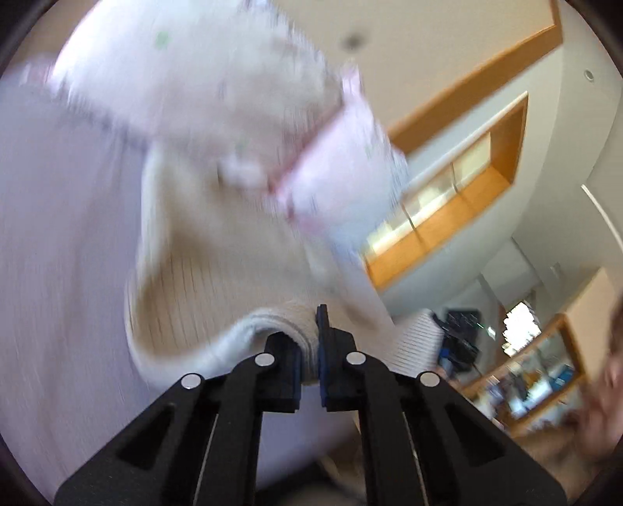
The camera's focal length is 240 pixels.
> How far is the spot at pixel (x=449, y=174) from me, looking through this camera?
2006 mm
> distance camera the spot at pixel (x=344, y=154)
545 mm
> From this vantage point, how far off is the spot at pixel (x=169, y=88)?
249 mm
> Is the spot at pixel (x=278, y=385) nearer the camera than the spot at pixel (x=177, y=241), or is it the reverse?
The spot at pixel (x=278, y=385)
> Please report the distance between the lens and the spot at pixel (x=122, y=347).
131 mm
> i need the depth for the spot at pixel (x=322, y=420)
246 mm
> Please estimate how far the spot at pixel (x=322, y=420) lies from the spot at pixel (x=449, y=174).
2459 mm
